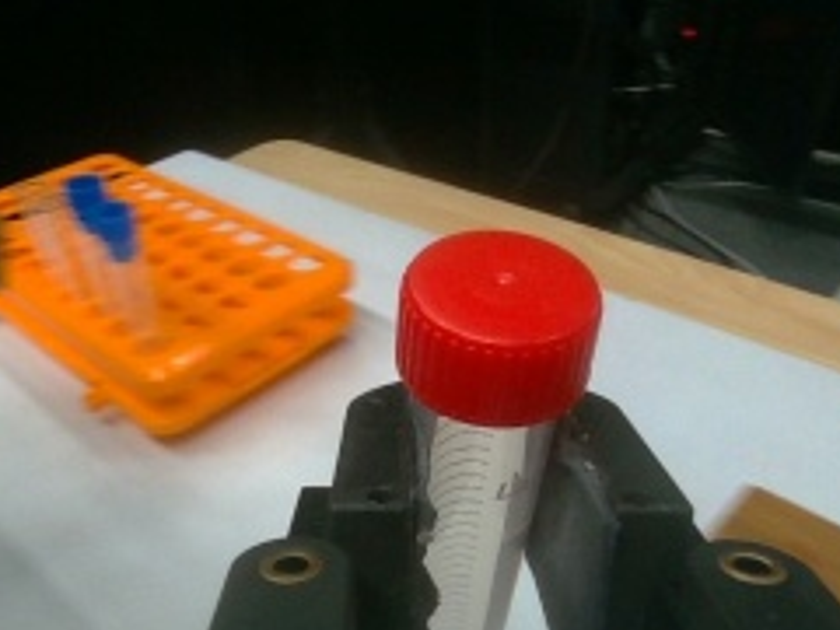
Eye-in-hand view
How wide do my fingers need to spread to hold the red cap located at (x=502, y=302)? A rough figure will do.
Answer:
2 centimetres
